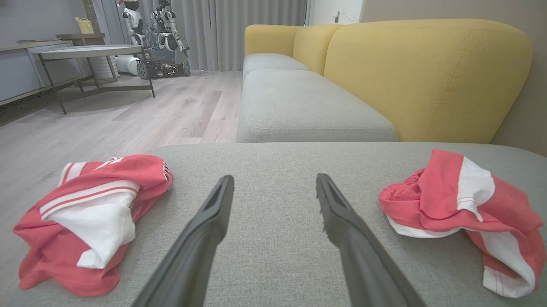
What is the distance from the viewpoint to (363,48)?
3.413 feet

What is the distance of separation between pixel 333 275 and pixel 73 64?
9.800 ft

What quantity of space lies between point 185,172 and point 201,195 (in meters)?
0.081

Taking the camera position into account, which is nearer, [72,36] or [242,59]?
[72,36]

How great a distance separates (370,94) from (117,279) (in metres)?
1.073

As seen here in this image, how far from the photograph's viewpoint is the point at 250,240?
10.19 inches

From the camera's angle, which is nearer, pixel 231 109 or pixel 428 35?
pixel 428 35

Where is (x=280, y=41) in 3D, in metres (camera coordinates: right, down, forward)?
(0.079, -1.551, 2.649)

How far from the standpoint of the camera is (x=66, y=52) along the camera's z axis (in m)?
1.454

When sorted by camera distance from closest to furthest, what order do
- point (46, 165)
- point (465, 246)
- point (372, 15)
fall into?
point (465, 246) → point (46, 165) → point (372, 15)

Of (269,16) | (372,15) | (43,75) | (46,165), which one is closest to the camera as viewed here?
(46,165)

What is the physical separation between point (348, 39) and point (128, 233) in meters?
1.401

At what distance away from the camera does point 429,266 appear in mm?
236

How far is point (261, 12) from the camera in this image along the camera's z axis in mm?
3234

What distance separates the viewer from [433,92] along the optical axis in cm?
64.4

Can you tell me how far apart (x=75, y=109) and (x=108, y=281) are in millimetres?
2234

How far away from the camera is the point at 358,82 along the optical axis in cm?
107.8

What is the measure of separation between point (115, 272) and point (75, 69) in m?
2.845

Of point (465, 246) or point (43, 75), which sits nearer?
point (465, 246)

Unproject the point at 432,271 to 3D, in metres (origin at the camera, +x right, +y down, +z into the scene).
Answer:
(0.182, 0.126, 0.232)

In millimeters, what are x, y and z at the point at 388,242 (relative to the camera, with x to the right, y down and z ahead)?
(145, 101, 260)

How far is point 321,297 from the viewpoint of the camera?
8.26 inches

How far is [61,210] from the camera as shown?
0.705 ft
